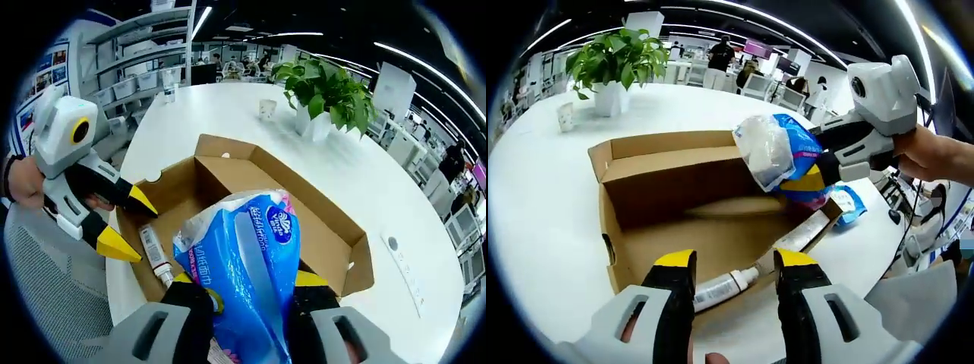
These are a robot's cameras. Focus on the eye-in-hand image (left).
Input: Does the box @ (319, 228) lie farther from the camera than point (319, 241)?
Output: Yes
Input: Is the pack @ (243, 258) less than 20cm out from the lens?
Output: Yes
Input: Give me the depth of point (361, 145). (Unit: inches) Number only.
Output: 24.2
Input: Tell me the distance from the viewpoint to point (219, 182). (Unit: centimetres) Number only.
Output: 22.1
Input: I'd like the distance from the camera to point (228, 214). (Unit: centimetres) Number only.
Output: 8.6
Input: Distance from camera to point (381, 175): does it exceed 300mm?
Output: Yes
